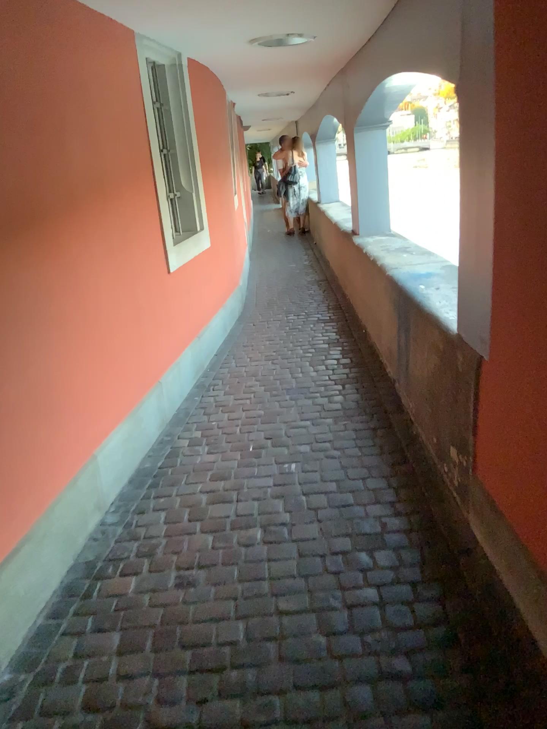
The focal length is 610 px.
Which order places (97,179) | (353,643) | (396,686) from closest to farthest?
(396,686) < (353,643) < (97,179)

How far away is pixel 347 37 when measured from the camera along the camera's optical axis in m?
3.61

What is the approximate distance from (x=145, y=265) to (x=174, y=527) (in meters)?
1.40

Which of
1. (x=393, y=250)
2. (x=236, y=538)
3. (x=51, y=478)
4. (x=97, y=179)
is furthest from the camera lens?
(x=393, y=250)

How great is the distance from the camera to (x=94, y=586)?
2.07m

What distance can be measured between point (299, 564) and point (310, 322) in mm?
2970

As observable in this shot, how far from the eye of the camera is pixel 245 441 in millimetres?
3010

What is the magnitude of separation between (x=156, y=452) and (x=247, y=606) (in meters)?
1.24

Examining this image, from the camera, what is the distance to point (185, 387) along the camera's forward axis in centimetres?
371

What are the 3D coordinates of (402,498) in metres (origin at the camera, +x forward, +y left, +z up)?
(2.37, -0.51, -0.56)

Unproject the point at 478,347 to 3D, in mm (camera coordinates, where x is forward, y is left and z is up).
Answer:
(2045, -697, 31)

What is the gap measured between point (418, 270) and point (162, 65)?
1.91 m

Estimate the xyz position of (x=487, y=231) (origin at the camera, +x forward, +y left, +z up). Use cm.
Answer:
(187, -66, 39)

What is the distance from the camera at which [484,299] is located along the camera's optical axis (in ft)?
6.40

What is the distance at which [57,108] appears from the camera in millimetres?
2264

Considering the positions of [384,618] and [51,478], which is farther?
[51,478]

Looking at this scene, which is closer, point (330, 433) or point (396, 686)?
point (396, 686)

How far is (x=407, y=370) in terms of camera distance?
3.04 meters

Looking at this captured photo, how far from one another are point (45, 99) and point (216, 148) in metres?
2.73

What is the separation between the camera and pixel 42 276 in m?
2.10

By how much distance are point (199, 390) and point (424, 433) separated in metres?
1.52

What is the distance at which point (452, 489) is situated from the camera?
232 centimetres

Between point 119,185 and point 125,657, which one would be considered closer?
point 125,657
